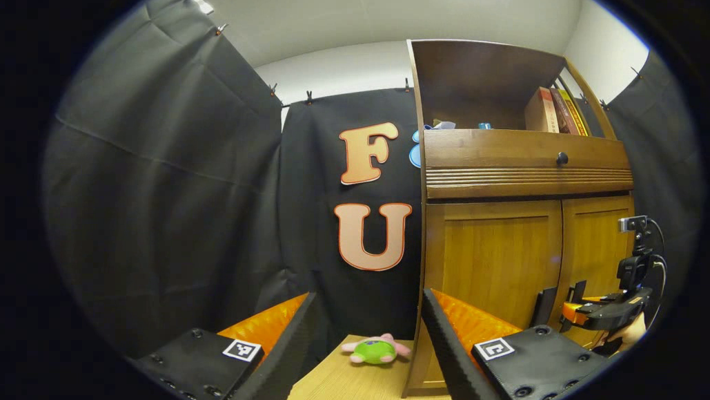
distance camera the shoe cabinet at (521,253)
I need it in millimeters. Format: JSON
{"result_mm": 313}
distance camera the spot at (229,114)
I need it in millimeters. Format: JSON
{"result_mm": 654}
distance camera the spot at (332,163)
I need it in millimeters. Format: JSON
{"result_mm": 1044}
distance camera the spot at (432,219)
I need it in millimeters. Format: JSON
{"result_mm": 371}
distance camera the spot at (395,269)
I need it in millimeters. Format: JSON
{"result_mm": 900}
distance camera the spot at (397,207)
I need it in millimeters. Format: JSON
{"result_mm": 914}
